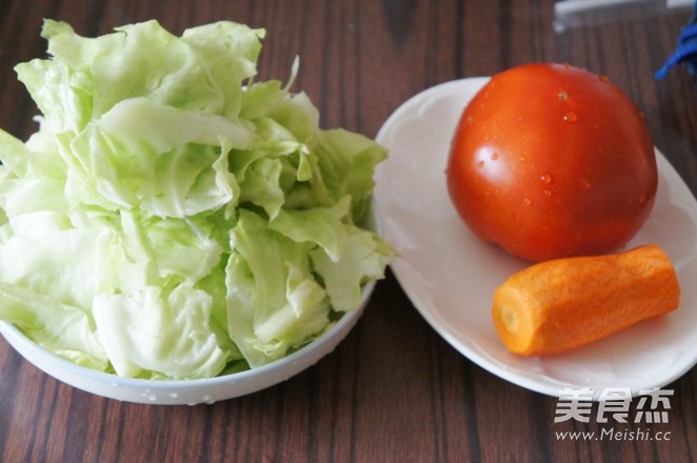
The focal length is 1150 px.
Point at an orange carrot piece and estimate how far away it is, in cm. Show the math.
Location: (582, 299)
Opposite edges: (494, 322), (675, 274)
Apparent size = √((675 - 494)² + (322 - 274)²) = 187 px
Actual size ≈ 7.1 cm
Distance from the camera = focal length · actual size / apparent size = 1150 · 7.1 / 187 = 43.7 cm
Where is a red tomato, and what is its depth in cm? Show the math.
Location: (552, 163)
Opposite edges: (453, 138), (655, 190)
Apparent size = √((655 - 453)² + (190 - 138)²) = 209 px
Actual size ≈ 8.2 cm
Distance from the camera = focal length · actual size / apparent size = 1150 · 8.2 / 209 = 45.1 cm
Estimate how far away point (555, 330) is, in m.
0.430
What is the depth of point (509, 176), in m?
0.449
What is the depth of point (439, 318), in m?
0.440
